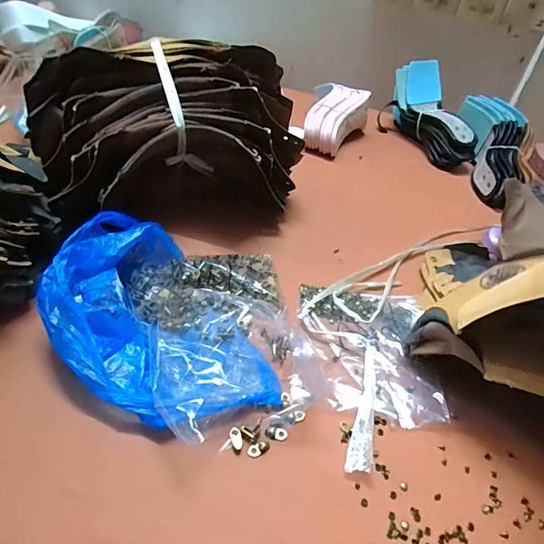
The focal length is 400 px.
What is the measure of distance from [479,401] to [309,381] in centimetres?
16.0

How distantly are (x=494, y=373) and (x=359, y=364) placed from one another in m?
0.117

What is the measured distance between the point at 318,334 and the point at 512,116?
58.4 cm

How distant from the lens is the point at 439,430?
1.173 ft

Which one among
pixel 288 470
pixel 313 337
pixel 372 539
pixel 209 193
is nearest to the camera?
pixel 372 539

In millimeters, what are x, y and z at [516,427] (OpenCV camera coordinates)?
(221, 141, 362)

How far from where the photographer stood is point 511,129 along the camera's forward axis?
2.314ft

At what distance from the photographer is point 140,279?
439 millimetres

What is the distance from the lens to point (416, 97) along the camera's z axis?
0.788m

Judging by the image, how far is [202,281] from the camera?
1.419 feet

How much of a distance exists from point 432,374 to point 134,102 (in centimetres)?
44.1

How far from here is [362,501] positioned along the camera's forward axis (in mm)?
308

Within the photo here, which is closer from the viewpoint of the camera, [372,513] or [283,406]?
[372,513]

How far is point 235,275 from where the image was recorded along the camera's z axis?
1.427 feet

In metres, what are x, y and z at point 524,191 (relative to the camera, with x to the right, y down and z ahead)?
(0.342, -0.109, 0.543)

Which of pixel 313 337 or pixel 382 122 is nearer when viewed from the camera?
pixel 313 337

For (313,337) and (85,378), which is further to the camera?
(313,337)

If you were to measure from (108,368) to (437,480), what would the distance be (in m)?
0.287

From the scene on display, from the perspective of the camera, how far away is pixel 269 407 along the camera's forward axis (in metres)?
0.350

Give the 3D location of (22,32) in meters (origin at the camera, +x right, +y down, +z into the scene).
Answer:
(-0.540, -0.518, 0.867)

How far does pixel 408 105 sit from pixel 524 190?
33.1 cm

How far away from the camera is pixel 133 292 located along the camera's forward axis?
42.4 centimetres

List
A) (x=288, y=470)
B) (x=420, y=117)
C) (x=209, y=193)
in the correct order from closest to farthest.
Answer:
1. (x=288, y=470)
2. (x=209, y=193)
3. (x=420, y=117)
